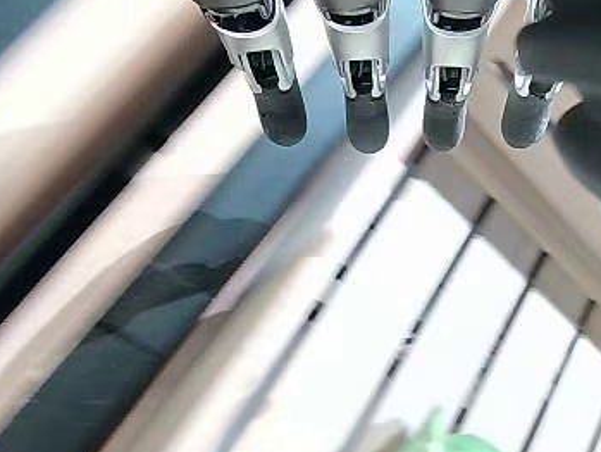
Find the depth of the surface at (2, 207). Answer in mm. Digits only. 174
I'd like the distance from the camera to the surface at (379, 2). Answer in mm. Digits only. 125
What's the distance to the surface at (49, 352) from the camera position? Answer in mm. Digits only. 189
